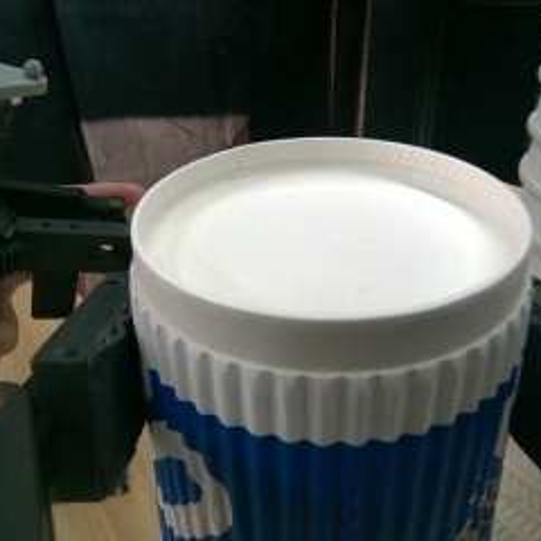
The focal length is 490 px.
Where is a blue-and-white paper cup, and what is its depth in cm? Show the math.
Location: (332, 278)
Opposite edges: (140, 340), (524, 340)
Apparent size = 524 - 140 = 384 px
Actual size: about 5.5 cm
Distance = focal length * actual size / apparent size = 490 * 5.5 / 384 = 7.0 cm
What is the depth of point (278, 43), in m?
1.292
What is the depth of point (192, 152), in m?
1.308
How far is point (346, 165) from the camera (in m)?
0.099
